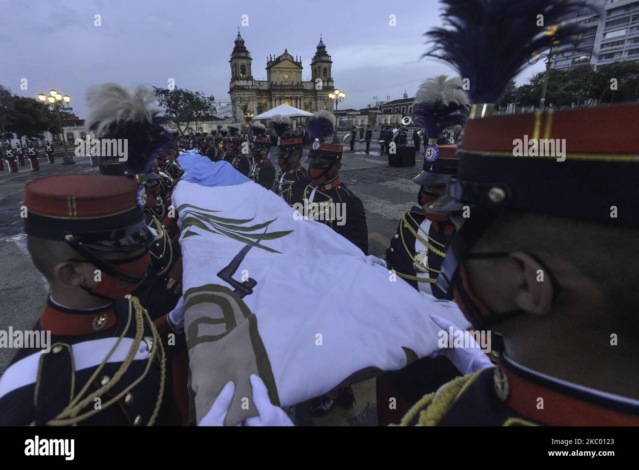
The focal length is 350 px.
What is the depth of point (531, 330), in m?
0.827
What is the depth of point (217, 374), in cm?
116.8
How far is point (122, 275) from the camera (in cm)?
127.7
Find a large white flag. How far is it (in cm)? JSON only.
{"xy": [285, 297], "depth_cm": 156.7}
